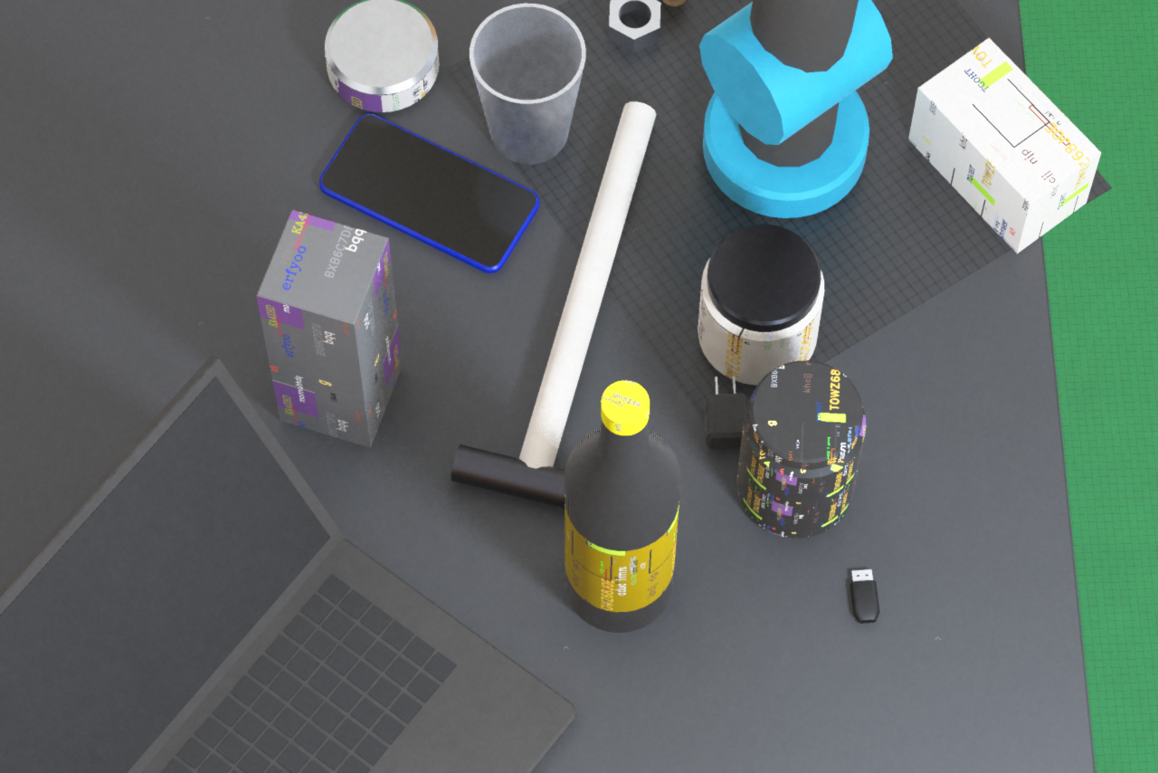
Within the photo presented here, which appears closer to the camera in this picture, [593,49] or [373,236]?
[373,236]

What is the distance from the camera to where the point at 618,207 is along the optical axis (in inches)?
95.67

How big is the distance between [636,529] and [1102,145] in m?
1.506

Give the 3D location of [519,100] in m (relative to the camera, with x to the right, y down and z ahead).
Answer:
(-0.042, -0.204, 2.366)

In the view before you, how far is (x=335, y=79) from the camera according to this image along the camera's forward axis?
8.123 ft

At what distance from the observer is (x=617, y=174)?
8.005ft

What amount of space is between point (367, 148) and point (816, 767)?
0.578 meters

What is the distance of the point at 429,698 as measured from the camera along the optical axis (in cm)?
227.9

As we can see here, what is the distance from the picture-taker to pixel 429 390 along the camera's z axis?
7.851 ft

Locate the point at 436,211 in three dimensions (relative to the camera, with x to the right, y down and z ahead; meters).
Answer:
(-0.105, -0.130, 2.446)

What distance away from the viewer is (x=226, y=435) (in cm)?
222.6

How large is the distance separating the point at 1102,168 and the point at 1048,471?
1.194 meters

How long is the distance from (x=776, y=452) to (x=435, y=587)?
0.893 ft

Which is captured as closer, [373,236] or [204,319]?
[373,236]

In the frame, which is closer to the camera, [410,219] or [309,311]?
[309,311]

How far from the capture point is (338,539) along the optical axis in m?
2.328

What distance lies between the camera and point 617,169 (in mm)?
2442

